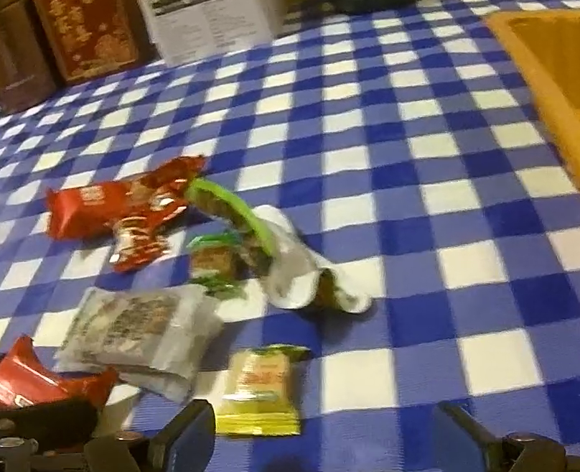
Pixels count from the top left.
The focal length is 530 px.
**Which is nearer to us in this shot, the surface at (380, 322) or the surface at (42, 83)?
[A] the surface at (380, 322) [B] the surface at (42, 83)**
[A] the surface at (380, 322)

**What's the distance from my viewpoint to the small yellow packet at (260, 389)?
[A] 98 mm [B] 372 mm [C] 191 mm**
[C] 191 mm

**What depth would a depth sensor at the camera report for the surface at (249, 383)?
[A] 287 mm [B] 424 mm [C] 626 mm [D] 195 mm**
[D] 195 mm

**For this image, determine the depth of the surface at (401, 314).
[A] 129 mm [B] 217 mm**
[B] 217 mm

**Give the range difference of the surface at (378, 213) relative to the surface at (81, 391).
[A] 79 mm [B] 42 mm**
[A] 79 mm

